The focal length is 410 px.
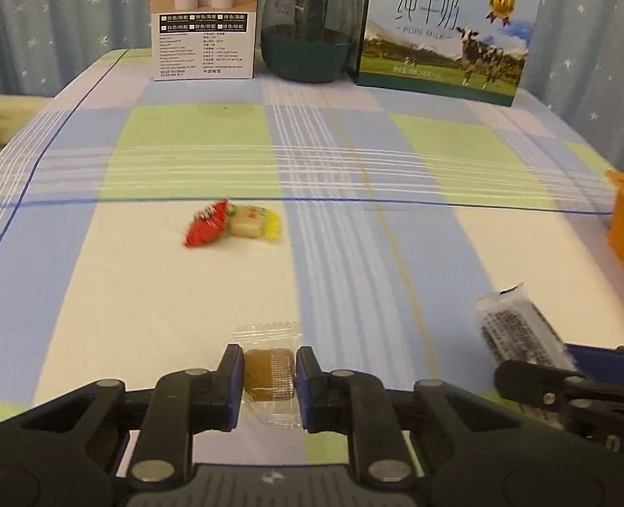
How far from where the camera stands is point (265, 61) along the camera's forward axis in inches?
19.69

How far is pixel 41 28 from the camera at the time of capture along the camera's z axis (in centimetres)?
77.6

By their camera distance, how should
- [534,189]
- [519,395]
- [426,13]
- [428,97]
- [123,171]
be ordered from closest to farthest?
[519,395] → [123,171] → [534,189] → [426,13] → [428,97]

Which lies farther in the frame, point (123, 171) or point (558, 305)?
point (123, 171)

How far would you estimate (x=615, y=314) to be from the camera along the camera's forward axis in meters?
0.275

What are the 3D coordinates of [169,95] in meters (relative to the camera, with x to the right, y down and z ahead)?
(-0.164, -0.187, 0.432)

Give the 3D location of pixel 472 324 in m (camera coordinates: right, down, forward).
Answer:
(0.106, 0.046, 0.250)

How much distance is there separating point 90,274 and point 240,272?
9.9 cm

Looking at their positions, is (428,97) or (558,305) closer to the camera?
(558,305)

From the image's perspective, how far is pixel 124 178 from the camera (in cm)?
30.8

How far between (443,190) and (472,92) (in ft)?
0.967

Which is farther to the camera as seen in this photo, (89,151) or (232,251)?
(89,151)

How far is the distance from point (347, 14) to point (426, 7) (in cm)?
11.0

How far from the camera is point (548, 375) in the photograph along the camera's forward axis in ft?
0.480

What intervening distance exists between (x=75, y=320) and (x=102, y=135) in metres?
0.227

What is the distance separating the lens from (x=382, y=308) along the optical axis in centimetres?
25.0

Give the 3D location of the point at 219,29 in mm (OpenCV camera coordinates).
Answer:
(-109, -279, 440)

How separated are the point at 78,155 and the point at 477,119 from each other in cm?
48.4

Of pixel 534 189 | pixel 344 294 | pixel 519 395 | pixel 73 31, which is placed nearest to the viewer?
pixel 519 395

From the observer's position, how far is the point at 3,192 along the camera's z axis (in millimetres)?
277

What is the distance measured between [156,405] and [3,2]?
1.207 metres

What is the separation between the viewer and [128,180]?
307 millimetres

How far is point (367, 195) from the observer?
0.332m
